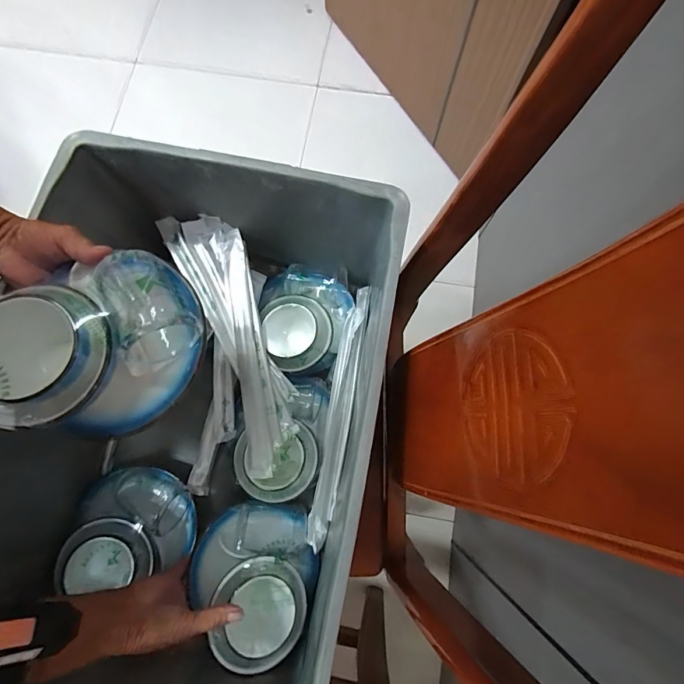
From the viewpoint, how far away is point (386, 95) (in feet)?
4.012

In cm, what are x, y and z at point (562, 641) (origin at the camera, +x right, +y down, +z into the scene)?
(25.8, 35.0, 45.3)

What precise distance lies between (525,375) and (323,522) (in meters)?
0.329

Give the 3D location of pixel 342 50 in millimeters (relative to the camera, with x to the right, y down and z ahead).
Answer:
(1, -981, 1305)

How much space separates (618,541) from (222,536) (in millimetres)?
419

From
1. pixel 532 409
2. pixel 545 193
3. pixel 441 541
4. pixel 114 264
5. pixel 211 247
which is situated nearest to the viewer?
pixel 532 409

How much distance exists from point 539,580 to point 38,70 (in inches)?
82.09

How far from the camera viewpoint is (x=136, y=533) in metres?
0.458

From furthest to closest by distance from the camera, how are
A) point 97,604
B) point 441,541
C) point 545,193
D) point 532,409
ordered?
point 441,541 → point 545,193 → point 97,604 → point 532,409

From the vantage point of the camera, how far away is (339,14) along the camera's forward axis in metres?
1.418

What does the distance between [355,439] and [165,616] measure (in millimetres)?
261

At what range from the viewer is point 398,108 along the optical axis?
3.964ft

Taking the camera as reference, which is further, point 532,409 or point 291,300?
point 291,300

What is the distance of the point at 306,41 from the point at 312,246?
1.304 meters

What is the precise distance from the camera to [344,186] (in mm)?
391

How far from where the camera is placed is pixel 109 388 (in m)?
0.322

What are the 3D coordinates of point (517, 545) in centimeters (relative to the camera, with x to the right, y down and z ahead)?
(25.6, 29.6, 56.4)

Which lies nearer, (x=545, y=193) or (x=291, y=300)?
(x=291, y=300)

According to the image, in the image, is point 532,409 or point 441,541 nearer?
point 532,409

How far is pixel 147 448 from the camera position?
0.546 metres

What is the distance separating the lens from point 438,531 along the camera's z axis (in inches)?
36.50

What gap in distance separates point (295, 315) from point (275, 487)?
230mm

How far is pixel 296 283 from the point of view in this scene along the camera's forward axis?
1.842 ft
